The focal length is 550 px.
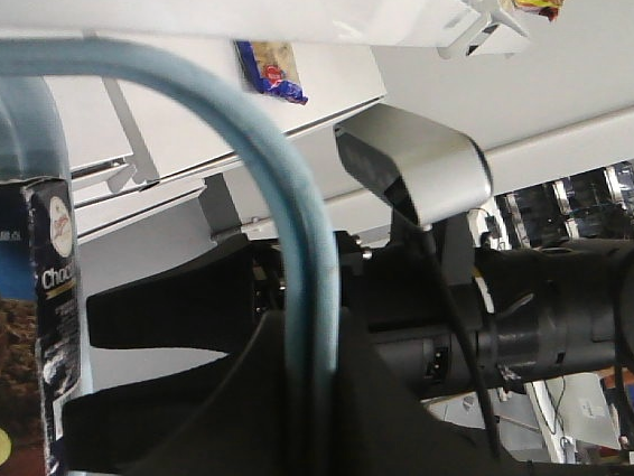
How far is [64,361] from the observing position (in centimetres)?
22.1

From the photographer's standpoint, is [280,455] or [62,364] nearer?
[280,455]

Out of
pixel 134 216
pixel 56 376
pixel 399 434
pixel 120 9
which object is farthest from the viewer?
pixel 134 216

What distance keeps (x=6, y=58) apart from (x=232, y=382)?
0.211 ft

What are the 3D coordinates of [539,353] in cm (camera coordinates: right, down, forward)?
(9.2, 4.8, 23.7)

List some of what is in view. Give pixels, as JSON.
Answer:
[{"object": "hoop handle", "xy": [298, 227]}]

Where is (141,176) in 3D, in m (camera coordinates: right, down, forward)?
(-0.160, -0.056, 0.499)

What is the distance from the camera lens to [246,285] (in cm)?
25.0

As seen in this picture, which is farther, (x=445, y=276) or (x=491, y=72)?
(x=491, y=72)

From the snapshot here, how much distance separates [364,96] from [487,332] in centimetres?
94.7

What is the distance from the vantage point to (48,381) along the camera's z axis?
21.0cm

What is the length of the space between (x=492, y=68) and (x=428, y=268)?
4.009 ft

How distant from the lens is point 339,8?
257mm

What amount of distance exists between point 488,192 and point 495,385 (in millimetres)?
93

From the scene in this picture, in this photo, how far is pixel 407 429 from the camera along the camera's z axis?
7.0cm

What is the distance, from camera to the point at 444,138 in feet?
0.62

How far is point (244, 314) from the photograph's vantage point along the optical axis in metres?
0.25

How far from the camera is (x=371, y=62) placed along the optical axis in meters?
1.22
